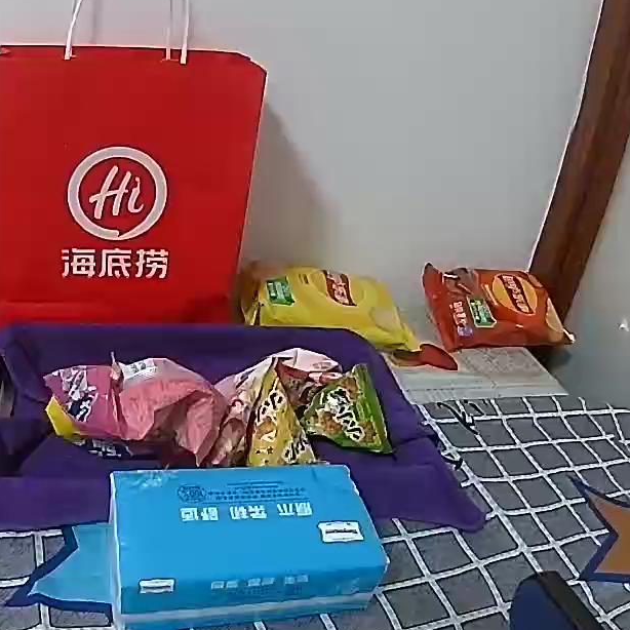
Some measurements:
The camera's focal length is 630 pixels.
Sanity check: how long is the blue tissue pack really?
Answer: around 15.5 centimeters
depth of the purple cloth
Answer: around 38.2 centimeters
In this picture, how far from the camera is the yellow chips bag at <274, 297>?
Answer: around 62.3 centimeters
